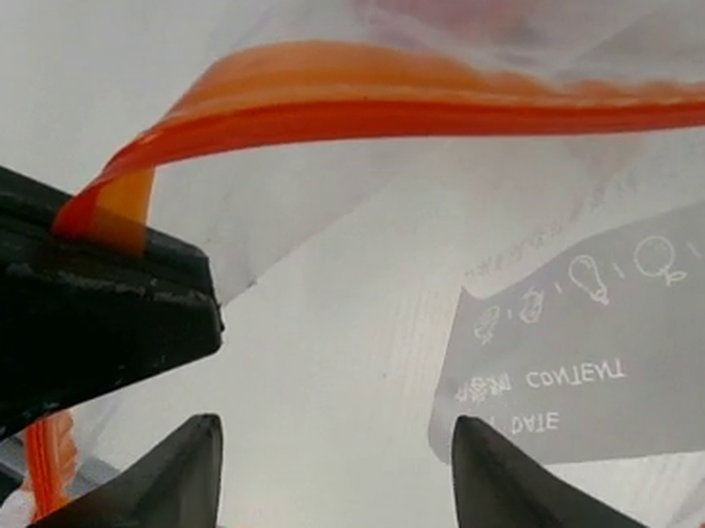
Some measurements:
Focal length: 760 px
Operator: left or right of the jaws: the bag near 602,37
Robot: right
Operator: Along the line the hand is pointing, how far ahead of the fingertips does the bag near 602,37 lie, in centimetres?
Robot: 17.4
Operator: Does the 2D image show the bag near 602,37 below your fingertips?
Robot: no
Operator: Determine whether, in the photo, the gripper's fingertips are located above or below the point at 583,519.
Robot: above
